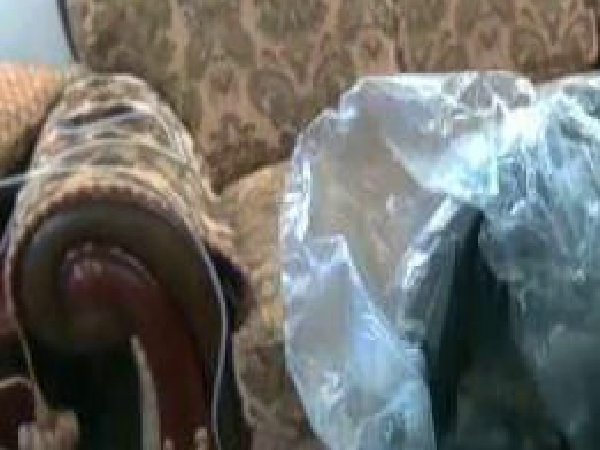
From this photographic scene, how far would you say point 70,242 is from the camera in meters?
1.193

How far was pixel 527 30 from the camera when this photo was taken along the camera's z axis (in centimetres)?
183.8

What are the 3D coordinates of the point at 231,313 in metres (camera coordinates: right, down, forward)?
(-0.117, 0.114, 1.293)

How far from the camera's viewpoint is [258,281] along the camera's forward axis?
53.08 inches

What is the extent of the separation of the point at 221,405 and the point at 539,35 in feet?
3.569

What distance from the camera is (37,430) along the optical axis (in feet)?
4.181

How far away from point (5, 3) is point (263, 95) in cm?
69.7

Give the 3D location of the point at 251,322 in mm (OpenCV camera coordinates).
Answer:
(-81, 125, 1287)

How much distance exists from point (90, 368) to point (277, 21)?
0.746 m

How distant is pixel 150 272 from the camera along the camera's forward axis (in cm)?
122.9

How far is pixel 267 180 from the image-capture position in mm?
1678

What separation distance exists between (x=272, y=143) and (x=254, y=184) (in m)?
0.104

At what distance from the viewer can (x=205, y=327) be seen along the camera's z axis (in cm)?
126.6

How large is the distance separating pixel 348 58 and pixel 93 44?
1.895 feet

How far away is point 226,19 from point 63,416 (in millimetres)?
769

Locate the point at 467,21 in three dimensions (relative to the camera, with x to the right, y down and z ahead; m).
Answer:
(0.412, -0.374, 1.815)

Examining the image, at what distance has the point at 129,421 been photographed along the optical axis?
1.383 metres

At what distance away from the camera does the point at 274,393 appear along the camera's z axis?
1.271m
